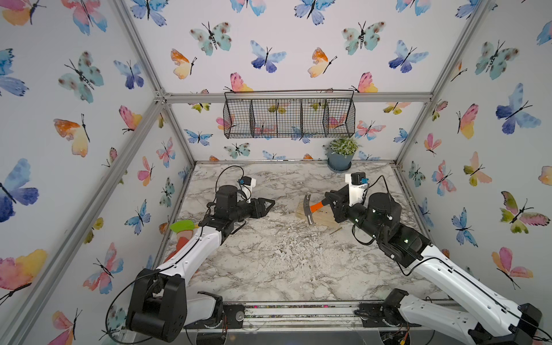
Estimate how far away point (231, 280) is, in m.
0.836
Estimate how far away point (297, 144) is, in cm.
119.8
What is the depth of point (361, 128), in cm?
111.4
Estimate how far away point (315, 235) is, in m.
0.954
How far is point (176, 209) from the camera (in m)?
1.096
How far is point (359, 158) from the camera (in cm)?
126.8
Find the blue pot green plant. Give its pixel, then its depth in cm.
(340, 151), 109.9 cm
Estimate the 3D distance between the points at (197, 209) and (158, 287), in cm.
62.2
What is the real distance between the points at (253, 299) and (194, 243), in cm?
39.9
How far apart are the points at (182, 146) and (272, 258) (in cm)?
74.9
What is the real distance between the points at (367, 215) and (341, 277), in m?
0.425
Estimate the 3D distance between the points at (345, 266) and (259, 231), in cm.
38.8
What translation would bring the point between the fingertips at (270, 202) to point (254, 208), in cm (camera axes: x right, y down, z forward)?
-4.7, 1.4, -9.4
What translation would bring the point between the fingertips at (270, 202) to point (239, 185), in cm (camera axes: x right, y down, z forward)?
-9.7, -6.5, -9.3
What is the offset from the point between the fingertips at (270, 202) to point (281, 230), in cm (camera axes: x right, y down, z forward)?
4.2, 14.0, 14.1
